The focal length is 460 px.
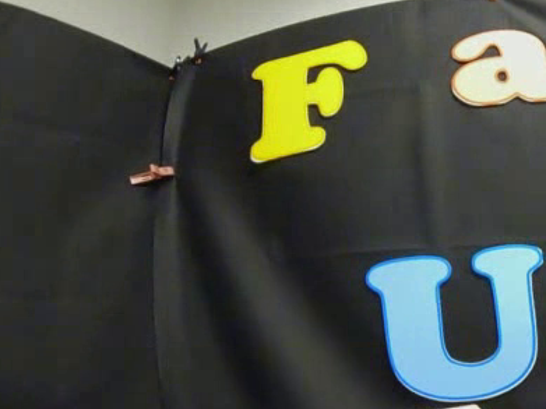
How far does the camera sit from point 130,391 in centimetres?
85.8

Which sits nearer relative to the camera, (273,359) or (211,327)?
(273,359)

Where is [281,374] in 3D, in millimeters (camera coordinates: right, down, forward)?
(5, 388, 852)

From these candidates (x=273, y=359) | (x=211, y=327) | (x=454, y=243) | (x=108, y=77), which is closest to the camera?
(x=454, y=243)

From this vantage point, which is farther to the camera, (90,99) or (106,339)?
(90,99)

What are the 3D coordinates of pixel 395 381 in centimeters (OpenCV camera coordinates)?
(22.5, 38.0, 75.7)

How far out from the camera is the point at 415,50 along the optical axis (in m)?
0.95

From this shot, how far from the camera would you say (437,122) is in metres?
0.87

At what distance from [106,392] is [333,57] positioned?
0.97 m

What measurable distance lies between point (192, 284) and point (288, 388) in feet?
1.17

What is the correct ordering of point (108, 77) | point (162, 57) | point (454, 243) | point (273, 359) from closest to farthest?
point (454, 243), point (273, 359), point (108, 77), point (162, 57)

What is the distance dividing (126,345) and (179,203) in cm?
40.0

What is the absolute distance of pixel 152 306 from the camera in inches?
39.37

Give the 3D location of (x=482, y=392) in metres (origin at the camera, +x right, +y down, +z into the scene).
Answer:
(0.366, 0.376, 0.660)

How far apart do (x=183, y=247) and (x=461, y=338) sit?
0.67 meters

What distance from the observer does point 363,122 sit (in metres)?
0.95

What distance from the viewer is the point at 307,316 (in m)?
0.88

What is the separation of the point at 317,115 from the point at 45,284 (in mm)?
694

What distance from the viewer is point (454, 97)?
34.21 inches

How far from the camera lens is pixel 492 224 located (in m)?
0.75

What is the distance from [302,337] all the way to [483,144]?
1.878ft

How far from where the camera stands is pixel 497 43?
0.85 m

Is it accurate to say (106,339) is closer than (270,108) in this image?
Yes
